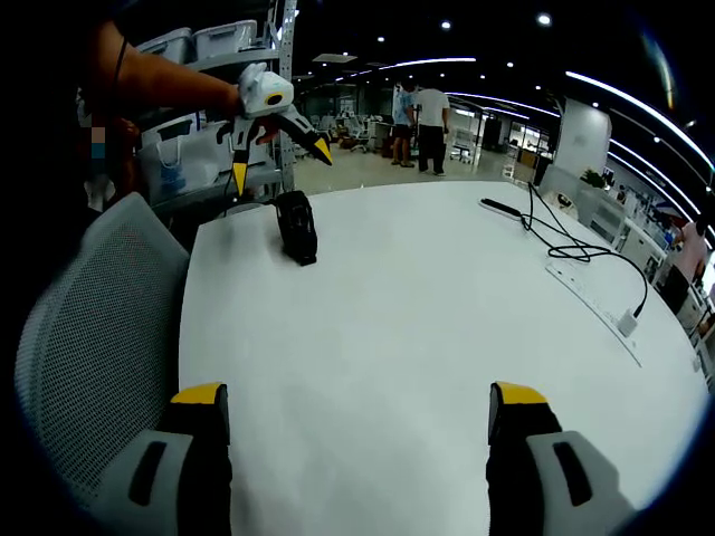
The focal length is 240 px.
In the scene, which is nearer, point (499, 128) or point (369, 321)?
point (369, 321)

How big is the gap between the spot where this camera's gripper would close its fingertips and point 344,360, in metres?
0.10

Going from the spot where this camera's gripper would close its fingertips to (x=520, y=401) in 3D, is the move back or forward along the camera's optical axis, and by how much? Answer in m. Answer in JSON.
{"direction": "back", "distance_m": 0.049}

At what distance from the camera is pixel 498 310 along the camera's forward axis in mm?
272

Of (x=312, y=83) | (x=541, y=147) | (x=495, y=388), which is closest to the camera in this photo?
(x=495, y=388)

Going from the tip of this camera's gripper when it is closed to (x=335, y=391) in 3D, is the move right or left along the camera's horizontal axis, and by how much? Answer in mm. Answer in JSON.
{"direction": "left", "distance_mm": 26}

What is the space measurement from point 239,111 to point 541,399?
448mm

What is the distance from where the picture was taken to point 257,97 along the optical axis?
0.757 ft

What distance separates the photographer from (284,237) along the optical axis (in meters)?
0.34

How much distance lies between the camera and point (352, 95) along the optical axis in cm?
487.3

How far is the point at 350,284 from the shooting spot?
0.994ft

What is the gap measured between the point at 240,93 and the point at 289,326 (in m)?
0.34

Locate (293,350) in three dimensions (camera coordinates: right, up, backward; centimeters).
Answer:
(-6.7, -7.3, -22.3)

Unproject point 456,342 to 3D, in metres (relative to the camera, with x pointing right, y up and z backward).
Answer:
(0.105, -0.071, -0.236)

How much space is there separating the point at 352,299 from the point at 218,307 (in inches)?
6.73

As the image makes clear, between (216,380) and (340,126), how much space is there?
5759 mm

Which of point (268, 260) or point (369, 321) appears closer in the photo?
point (369, 321)

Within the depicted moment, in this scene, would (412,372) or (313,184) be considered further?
(313,184)

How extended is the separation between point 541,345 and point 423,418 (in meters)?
0.18

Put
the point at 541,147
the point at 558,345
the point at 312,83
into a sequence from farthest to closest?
the point at 312,83 > the point at 541,147 > the point at 558,345

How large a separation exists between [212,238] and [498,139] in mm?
6749

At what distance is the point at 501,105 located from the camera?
4.08m

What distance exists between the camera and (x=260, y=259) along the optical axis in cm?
33.9

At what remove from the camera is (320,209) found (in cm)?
48.1

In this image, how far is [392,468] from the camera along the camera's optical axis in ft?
0.45

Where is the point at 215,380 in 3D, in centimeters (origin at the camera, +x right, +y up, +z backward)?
(-14.2, -10.1, -18.5)

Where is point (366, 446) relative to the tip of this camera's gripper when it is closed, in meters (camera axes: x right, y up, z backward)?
(0.001, -0.073, -0.028)
